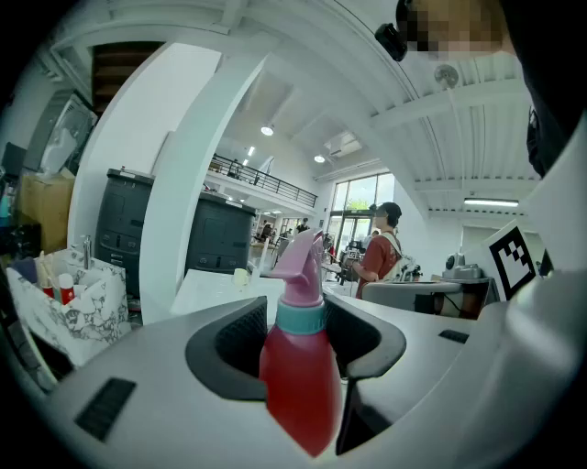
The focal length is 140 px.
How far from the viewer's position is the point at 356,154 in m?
5.414

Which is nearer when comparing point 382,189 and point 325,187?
point 382,189

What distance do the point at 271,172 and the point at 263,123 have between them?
2.252 m

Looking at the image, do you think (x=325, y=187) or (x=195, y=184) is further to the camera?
(x=325, y=187)

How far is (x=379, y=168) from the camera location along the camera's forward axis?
4.802 m

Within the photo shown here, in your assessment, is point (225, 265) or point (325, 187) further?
point (325, 187)

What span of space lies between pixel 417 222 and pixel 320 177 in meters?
4.967

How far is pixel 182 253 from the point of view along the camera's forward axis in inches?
26.74

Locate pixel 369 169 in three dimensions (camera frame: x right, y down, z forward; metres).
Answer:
(3.208, -2.728, 5.166)

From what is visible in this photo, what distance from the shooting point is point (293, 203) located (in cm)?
694.8

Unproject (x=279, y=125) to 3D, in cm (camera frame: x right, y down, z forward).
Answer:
(-61.8, -463.9, 504.0)

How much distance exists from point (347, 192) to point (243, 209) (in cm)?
640.6

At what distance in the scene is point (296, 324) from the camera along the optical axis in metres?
0.072

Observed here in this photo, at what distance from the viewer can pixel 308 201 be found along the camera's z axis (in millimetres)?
7489

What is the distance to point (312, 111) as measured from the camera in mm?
4119

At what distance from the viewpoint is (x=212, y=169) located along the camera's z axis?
4.992 metres

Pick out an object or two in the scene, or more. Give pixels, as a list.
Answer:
- spray bottle [298,381]

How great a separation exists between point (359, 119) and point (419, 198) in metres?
2.517
